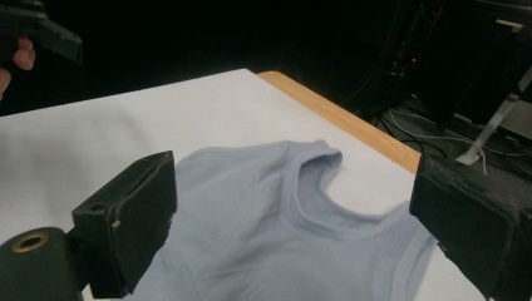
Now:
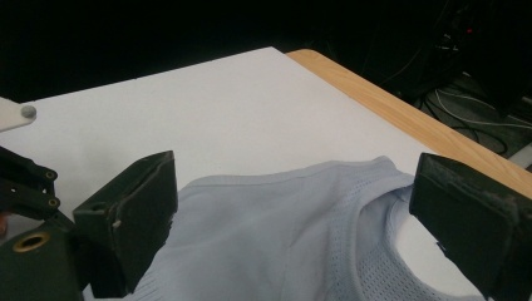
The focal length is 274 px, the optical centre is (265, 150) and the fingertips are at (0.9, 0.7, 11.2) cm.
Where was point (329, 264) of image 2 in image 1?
[282, 196]
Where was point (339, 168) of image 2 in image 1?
[290, 144]
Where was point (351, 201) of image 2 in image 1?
[296, 161]
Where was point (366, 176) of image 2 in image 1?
[306, 148]
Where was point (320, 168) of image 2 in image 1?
[277, 143]
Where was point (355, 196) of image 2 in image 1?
[299, 158]
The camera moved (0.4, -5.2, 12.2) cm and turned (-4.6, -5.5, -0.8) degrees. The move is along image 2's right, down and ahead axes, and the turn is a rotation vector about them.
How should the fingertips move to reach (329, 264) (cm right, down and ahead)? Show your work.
Same point in image 1: (282, 196)
Lens distortion: small
Corrected for the turn = (282, 196) rotated by (4.6, 5.5, 0.8) degrees = (308, 174)
Shift in y = 174 - 264 = -90 px
Pixels from centre = 174 - 150 = 24 px
Depth = (focal length * move down - pixels from centre * move ahead) / shift = (274 * (-5.2) - 24 * 12.2) / (-90) = (-1424.8 - 292.8) / (-90) = -1717.6 / (-90) = 19.1 cm
Right of the camera = (x - centre x) * depth / focal length = (329 - 265) * 19.1 / 274 = 4.5 cm
Down from the camera = (y - centre y) * depth / focal length = (264 - 150) * 19.1 / 274 = 7.9 cm
Offset = (right, down, depth) - fingertips = (4.5, 7.9, 19.1) - (0.9, 0.7, 11.2) = (3.6, 7.2, 7.9) cm
Between the fingers? no
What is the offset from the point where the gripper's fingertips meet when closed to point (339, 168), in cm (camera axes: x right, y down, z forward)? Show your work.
Same point in image 1: (290, 144)
Lens distortion: small
Corrected for the turn = (290, 144) rotated by (4.6, 5.5, 0.8) degrees = (317, 122)
Shift in y = 122 - 168 = -46 px
Pixels from centre = 122 - 150 = -28 px
Depth = (focal length * move down - pixels from centre * move ahead) / shift = (274 * (-5.2) - (-28) * 12.2) / (-46) = (-1424.8 - (-341.6)) / (-46) = -1083.2 / (-46) = 23.5 cm
Right of the camera = (x - centre x) * depth / focal length = (339 - 265) * 23.5 / 274 = 6.3 cm
Down from the camera = (y - centre y) * depth / focal length = (168 - 150) * 23.5 / 274 = 1.5 cm
Offset = (right, down, depth) - fingertips = (6.3, 1.5, 23.5) - (0.9, 0.7, 11.2) = (5.4, 0.8, 12.3) cm
Between the fingers? no
